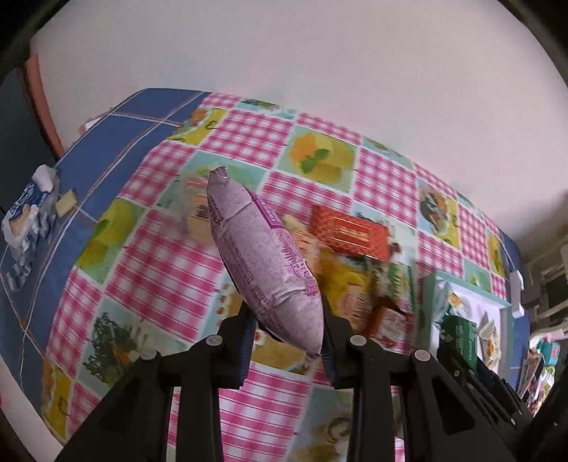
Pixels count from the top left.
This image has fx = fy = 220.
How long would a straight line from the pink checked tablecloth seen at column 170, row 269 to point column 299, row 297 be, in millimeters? 186 millimeters
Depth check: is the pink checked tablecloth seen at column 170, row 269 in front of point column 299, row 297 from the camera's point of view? no
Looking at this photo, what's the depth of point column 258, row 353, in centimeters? 19.5 centimeters
